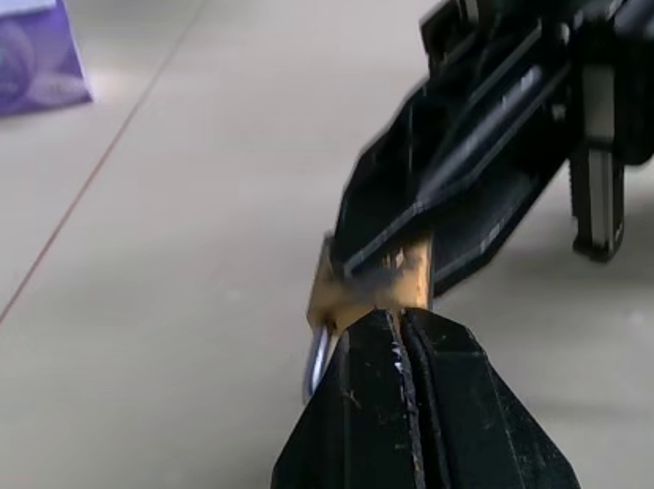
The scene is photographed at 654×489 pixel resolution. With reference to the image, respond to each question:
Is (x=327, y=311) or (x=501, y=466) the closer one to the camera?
(x=501, y=466)

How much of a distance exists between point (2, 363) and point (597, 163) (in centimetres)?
22.8

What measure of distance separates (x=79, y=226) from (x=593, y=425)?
25.1 cm

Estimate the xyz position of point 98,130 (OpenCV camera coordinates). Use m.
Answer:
(-0.137, -0.069, 0.381)

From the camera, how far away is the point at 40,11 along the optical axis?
0.358 metres

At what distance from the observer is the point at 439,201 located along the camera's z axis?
11.0 cm

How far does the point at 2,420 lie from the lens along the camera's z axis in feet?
0.744

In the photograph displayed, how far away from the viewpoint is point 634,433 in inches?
8.86

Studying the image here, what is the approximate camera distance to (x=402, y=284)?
0.107 m

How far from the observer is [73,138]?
374 millimetres

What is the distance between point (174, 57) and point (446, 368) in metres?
0.430

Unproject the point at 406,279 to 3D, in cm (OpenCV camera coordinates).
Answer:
(1.4, 0.6, 10.7)

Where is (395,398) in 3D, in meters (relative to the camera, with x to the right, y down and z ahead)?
(0.008, 0.017, 0.069)

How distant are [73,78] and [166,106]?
5.7 centimetres

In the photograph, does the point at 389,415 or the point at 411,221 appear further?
the point at 411,221

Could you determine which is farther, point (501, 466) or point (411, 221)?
point (411, 221)

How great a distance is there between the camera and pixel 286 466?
6.5 cm

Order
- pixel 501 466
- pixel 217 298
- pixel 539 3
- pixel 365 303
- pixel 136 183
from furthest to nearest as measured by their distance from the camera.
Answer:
pixel 136 183, pixel 217 298, pixel 539 3, pixel 365 303, pixel 501 466

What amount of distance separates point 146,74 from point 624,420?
36.5 centimetres

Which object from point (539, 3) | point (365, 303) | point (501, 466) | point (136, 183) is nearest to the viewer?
point (501, 466)

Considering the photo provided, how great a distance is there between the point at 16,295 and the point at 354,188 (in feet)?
0.710

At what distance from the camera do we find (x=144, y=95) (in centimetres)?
41.4

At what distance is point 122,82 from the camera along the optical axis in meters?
0.426
